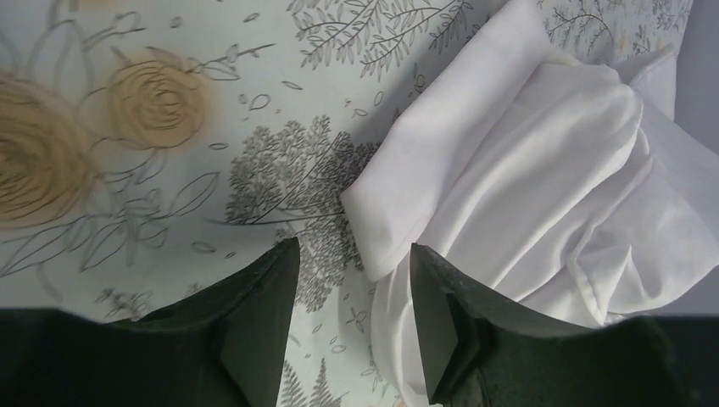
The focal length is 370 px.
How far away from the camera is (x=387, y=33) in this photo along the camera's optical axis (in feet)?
0.54

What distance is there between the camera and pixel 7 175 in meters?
0.09

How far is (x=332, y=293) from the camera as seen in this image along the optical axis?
0.18m

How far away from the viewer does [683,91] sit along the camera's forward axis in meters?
0.54

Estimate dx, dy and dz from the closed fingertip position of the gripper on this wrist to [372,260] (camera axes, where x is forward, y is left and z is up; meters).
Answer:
(0.013, -0.007, -0.005)

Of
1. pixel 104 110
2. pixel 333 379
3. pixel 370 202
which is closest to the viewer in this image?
pixel 104 110

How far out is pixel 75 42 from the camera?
96 millimetres

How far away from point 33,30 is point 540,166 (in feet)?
0.62

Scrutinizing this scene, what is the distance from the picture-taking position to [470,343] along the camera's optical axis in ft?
0.22

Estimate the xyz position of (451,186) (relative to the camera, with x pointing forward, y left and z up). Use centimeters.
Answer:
(17.6, -4.3, 1.0)

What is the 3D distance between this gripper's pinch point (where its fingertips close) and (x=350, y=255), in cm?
3.4

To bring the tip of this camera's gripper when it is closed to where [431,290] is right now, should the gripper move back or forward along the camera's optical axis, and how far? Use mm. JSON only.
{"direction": "back", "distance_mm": 47}

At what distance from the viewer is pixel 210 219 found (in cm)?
13.2

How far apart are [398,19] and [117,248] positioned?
5.74 inches

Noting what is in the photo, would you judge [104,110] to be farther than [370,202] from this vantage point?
No

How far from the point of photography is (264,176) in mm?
141

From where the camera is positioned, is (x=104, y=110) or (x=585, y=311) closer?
(x=104, y=110)

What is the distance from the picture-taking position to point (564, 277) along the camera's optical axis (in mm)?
183

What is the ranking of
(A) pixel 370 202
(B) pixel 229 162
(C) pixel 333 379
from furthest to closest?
(C) pixel 333 379, (A) pixel 370 202, (B) pixel 229 162

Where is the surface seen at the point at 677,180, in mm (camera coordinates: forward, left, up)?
(198, -173, 15)

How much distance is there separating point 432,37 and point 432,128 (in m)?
0.05

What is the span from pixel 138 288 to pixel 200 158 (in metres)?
0.05

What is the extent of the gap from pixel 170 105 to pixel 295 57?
0.05 meters

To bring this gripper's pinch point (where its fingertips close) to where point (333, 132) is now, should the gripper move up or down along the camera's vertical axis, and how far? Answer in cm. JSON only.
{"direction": "up", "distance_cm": 5.1}

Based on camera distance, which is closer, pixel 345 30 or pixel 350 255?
pixel 345 30

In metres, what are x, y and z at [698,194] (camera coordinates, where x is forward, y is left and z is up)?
(0.199, -0.186, 0.007)
